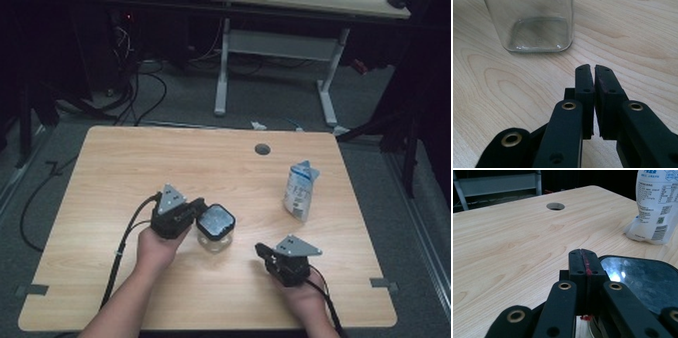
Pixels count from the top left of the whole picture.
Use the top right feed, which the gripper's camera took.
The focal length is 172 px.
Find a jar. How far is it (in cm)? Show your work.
Location: (530, 19)
Edge pixels: (490, 15), (573, 15)
Apparent size = 573 - 490 = 83 px
True size: about 6.8 cm
Depth = focal length * true size / apparent size = 172 * 6.8 / 83 = 14.1 cm
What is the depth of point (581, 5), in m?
0.235
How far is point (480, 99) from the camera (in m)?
0.139
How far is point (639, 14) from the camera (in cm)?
22.3
